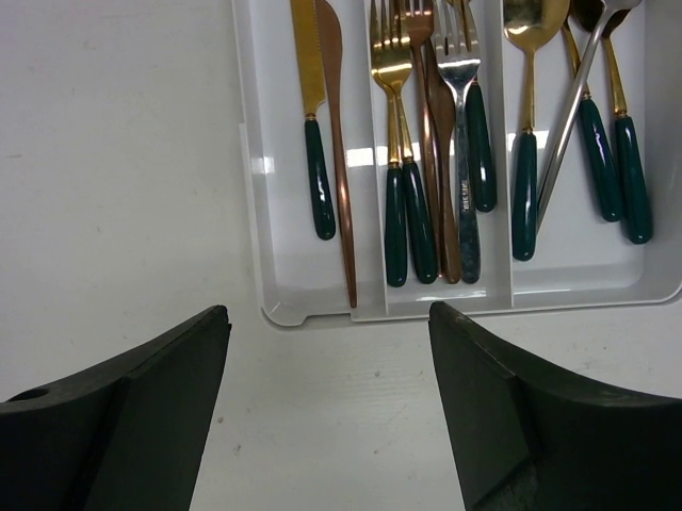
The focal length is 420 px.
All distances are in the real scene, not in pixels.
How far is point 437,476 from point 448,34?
1.041ft

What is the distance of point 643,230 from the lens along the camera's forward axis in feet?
0.900

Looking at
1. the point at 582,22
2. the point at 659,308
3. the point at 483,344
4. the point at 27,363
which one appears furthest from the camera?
the point at 27,363

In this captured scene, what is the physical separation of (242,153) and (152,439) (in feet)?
0.789

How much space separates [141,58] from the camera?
29.5 centimetres

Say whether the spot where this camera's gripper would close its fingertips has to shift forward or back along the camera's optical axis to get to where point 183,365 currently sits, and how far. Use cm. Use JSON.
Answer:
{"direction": "back", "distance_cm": 4.2}

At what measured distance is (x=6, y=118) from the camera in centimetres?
30.6

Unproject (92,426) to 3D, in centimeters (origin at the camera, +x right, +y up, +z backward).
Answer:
(-4.2, -2.8, -6.9)

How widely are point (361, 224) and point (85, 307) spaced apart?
22.2 centimetres

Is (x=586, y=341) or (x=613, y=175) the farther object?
(x=586, y=341)

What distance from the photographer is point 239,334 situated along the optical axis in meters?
0.318

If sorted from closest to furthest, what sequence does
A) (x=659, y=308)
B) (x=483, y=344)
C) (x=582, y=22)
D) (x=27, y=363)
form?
1. (x=483, y=344)
2. (x=582, y=22)
3. (x=659, y=308)
4. (x=27, y=363)

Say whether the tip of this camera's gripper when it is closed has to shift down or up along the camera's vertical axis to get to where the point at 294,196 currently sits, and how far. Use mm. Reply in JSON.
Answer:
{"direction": "up", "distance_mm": 63}

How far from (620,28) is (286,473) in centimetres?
39.5

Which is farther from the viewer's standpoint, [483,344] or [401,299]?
[401,299]

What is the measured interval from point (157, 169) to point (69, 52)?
102 mm

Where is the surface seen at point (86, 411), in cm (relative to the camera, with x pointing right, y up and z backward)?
(-4.2, -2.5, -6.8)

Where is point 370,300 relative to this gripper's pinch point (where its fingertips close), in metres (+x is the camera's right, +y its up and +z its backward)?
(0.025, -0.011, -0.153)

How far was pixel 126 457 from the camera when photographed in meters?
0.079

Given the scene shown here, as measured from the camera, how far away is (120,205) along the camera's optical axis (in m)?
0.310

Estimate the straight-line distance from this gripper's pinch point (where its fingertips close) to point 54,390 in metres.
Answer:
0.087

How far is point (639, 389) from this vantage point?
304mm

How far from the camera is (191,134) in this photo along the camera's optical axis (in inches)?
11.81

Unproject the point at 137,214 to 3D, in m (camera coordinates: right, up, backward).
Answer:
(-0.152, 0.033, -0.310)

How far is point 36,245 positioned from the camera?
0.318 m

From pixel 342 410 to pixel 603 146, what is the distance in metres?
0.259

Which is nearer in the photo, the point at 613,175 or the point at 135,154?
the point at 613,175
